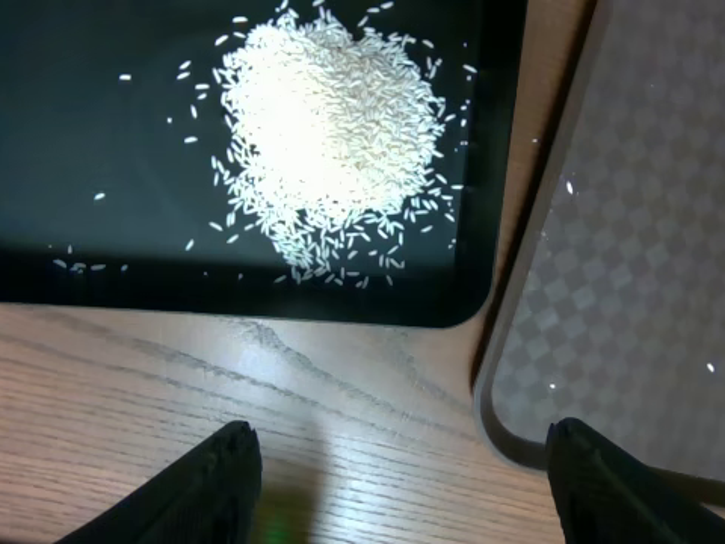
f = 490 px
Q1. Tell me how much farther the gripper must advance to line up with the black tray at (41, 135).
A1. 17.1 cm

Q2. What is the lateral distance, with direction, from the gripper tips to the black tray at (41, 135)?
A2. left by 17.4 cm

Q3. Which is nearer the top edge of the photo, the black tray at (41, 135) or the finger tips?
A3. the black tray at (41, 135)

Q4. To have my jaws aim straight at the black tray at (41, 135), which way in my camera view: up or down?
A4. up

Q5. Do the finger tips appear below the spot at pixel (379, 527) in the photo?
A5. no

